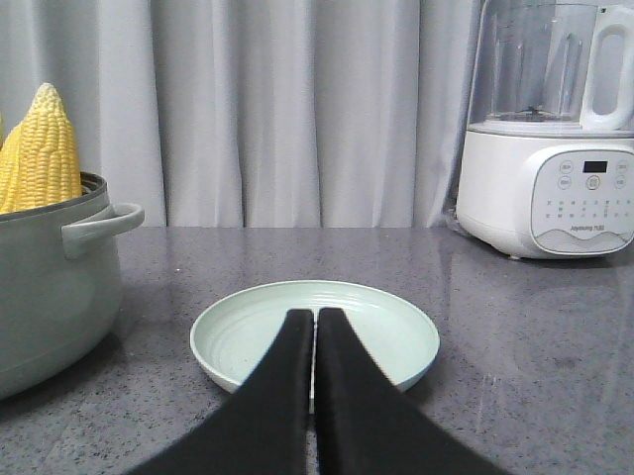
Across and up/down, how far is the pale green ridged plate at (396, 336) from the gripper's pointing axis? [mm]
71 mm to the right; 169 mm down
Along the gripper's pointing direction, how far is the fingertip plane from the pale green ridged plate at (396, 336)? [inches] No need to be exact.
10 in
